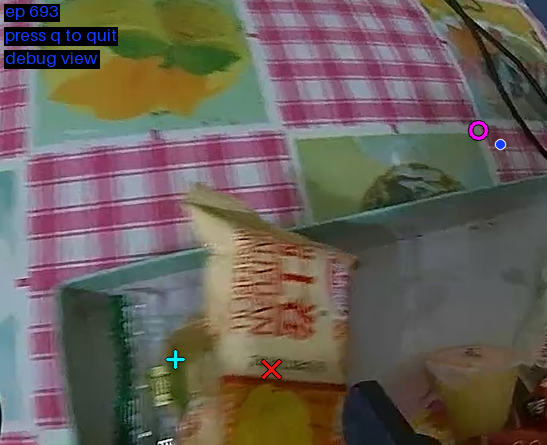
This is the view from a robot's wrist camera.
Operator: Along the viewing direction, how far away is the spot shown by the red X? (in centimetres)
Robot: Looks like 12.2 cm.
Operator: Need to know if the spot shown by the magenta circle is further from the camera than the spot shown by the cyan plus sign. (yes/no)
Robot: Yes.
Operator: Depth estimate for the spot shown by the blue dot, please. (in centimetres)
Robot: Around 26.4 cm.
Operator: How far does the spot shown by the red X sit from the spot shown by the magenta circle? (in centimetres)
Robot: ~20.8 cm
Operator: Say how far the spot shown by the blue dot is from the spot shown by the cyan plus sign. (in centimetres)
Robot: Roughly 22.1 cm.
